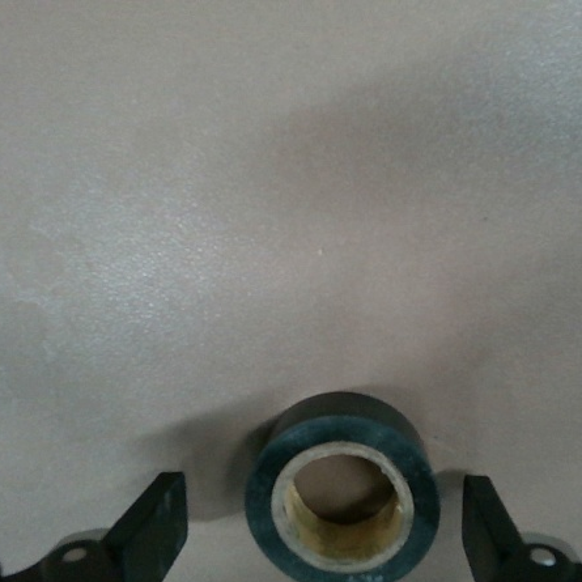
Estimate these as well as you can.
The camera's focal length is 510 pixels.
How far is the tape roll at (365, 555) from where the fingertips are? Answer in cm. Reply in plain English.
Measured at the fingertips, my distance to the tape roll is 3.0 cm.
